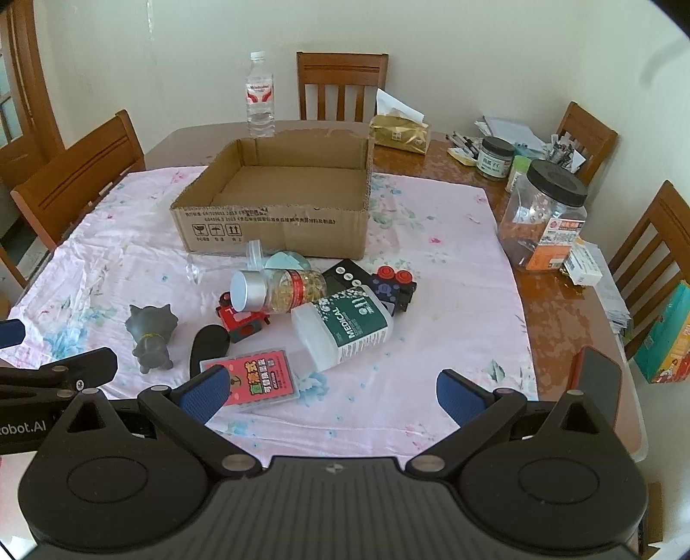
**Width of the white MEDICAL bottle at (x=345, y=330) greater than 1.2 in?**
yes

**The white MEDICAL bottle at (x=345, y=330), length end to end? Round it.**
3 in

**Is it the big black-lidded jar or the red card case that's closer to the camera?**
the red card case

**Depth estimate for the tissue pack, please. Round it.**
24 in

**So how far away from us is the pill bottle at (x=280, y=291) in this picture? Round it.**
12 in

